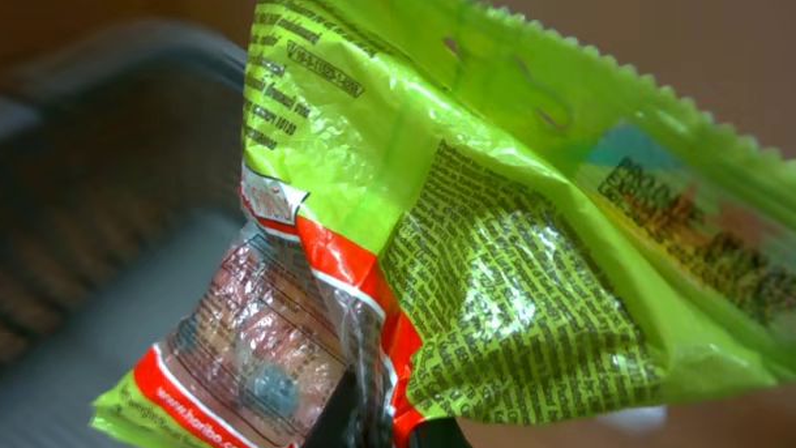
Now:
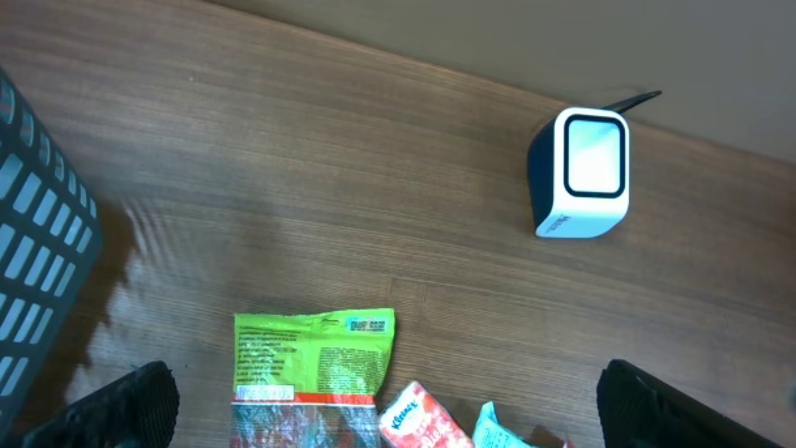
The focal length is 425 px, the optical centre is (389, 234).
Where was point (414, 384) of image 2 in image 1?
out of view
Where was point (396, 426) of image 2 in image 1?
out of view
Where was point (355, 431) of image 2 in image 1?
out of view
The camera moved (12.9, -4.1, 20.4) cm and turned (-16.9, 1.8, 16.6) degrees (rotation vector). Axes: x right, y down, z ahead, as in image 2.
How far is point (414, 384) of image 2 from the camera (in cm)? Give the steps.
Same point in image 1: out of view, so can't triangulate
Estimated depth: about 37.2 cm
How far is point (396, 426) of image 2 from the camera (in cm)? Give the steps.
Same point in image 1: out of view, so can't triangulate
Estimated depth: about 35.6 cm
